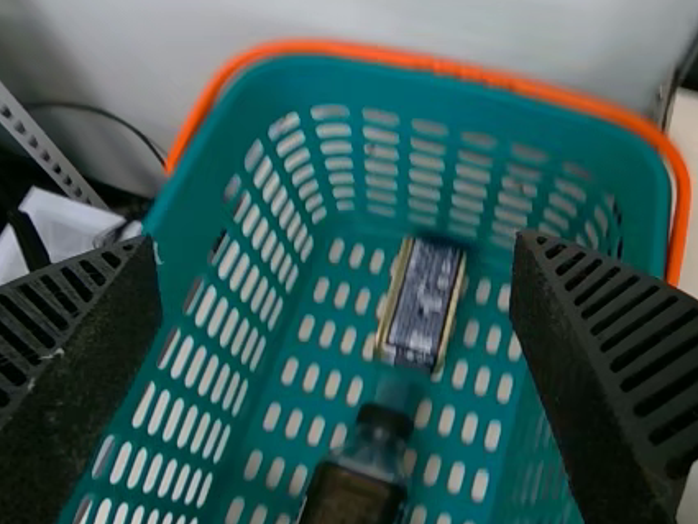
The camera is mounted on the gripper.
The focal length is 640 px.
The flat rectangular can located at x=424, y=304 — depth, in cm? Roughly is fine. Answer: 45 centimetres
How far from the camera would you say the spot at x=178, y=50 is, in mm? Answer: 618 millimetres
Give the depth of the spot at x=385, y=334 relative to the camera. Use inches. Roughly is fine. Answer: 18 inches
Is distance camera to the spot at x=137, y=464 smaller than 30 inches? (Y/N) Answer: Y
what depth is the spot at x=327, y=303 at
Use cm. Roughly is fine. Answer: 52 centimetres
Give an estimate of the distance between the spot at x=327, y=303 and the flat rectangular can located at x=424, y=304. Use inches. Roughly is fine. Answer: 4 inches
